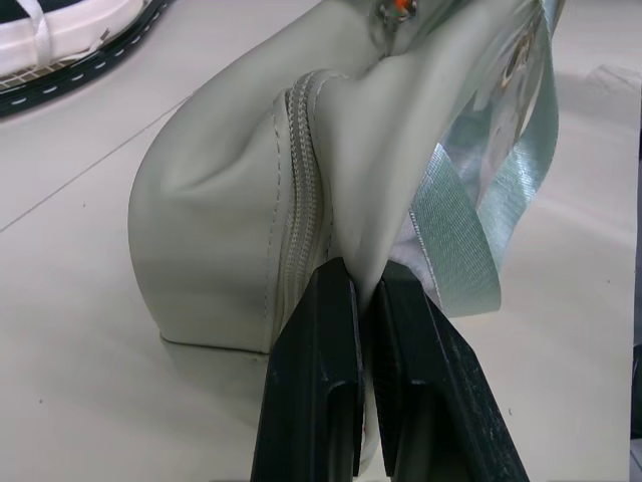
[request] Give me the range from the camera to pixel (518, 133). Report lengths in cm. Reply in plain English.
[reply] Around 17.4 centimeters.
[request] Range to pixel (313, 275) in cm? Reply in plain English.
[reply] Somewhere near 7.9 centimeters.
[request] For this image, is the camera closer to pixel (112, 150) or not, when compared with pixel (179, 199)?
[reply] no
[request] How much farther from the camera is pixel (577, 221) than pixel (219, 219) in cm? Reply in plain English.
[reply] About 15.9 centimeters further away.
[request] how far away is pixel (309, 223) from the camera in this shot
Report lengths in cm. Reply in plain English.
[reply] Around 10.1 centimeters.
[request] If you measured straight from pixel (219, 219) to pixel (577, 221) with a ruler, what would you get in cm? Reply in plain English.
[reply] About 25.8 centimeters.
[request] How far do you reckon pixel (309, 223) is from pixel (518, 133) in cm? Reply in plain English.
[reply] Straight line: 12.4 centimeters.
